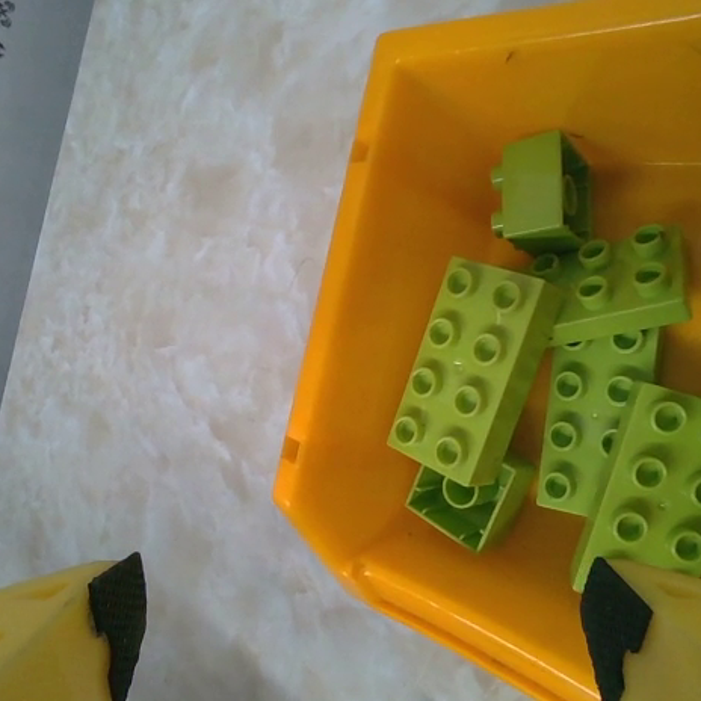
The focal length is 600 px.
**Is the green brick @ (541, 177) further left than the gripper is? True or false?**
False

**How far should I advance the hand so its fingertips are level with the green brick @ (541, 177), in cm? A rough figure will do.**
12 centimeters

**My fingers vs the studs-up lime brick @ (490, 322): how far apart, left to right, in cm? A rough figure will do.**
Right by 4 centimeters

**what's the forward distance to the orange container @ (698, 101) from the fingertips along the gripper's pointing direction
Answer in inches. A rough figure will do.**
4 inches

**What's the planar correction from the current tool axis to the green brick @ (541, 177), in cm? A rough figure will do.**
Right by 6 centimeters; up by 5 centimeters

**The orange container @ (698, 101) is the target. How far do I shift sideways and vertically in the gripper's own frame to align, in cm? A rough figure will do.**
Right by 8 centimeters; up by 7 centimeters

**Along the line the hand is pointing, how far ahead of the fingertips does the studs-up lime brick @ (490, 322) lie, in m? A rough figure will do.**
0.09 meters

